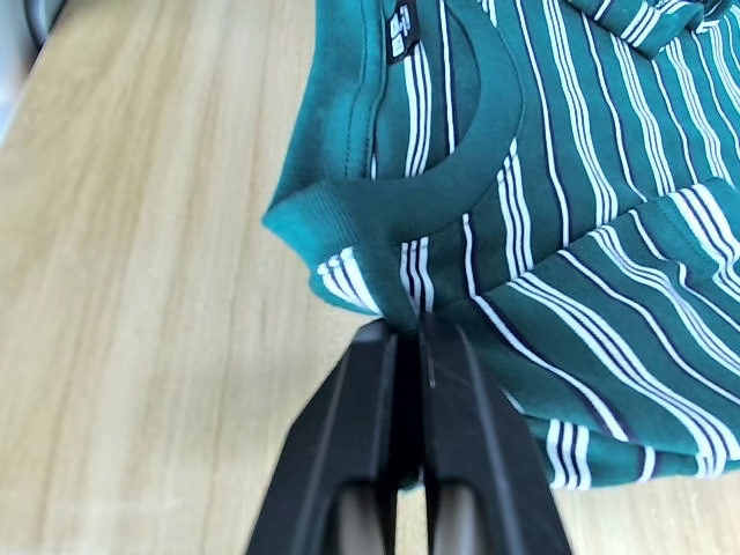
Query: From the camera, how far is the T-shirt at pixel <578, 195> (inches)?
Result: 5.4
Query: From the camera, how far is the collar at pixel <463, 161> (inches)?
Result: 5.1
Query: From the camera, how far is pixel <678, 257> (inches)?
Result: 5.6
